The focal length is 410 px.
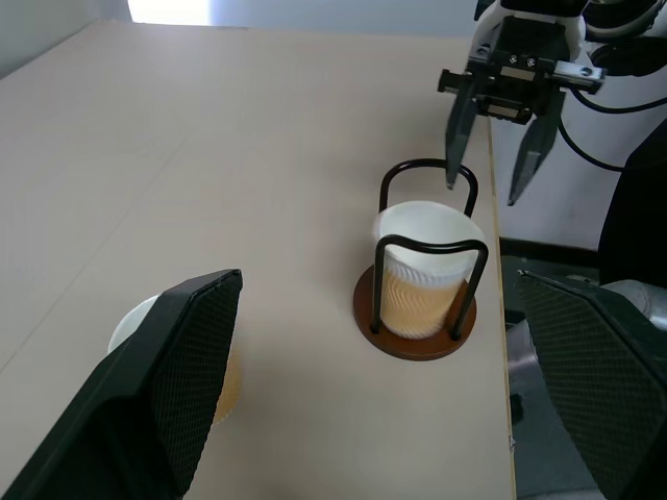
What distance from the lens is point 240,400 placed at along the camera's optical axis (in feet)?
1.001

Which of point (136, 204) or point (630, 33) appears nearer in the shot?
point (630, 33)

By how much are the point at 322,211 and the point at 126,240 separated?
0.202 m

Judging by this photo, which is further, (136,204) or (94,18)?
(94,18)

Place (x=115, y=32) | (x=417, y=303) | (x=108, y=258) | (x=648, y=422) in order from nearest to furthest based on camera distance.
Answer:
(x=648, y=422) < (x=417, y=303) < (x=108, y=258) < (x=115, y=32)

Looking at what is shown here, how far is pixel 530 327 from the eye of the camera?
0.099 metres

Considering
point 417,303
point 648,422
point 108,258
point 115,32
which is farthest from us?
point 115,32

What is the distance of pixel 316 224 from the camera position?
41.3cm

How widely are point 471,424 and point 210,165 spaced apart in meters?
0.387

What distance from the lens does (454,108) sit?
0.263 metres

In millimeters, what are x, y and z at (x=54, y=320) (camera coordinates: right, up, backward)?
(-248, -61, -361)

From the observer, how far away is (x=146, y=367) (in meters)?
0.061

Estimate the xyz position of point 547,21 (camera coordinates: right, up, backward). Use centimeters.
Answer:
(12.0, 13.0, -22.6)

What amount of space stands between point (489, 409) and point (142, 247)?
34.6 cm

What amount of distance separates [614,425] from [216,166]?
0.474 m

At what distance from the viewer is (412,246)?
251 millimetres

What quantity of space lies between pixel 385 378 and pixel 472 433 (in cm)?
7.1

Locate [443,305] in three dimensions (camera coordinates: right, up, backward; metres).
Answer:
(0.078, -0.038, -0.291)

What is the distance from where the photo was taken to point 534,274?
9.8 centimetres

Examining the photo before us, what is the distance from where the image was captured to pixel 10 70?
2.308 ft

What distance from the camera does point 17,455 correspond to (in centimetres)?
29.3

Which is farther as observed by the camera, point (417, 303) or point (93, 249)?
point (93, 249)

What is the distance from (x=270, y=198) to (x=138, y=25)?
0.623 metres
